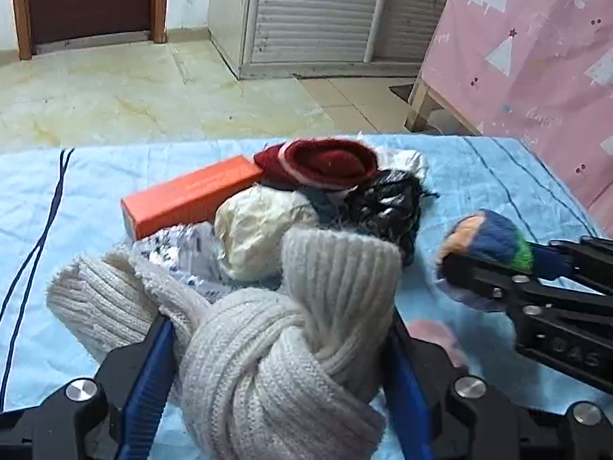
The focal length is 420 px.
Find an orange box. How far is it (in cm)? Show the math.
Pixel: (194, 197)
Endpoints: (125, 224), (262, 174)
Size in pixels = sqrt((262 - 125)^2 + (224 - 174)^2) = 146 px
Physical size: about 9.2 cm
Distance = focal length * physical size / size in pixels = 420 * 9.2 / 146 = 26.5 cm
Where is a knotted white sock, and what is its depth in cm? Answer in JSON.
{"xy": [277, 379], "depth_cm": 9.2}
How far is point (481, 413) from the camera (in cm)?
6.5
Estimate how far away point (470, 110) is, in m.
1.533
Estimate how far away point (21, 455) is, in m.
0.060
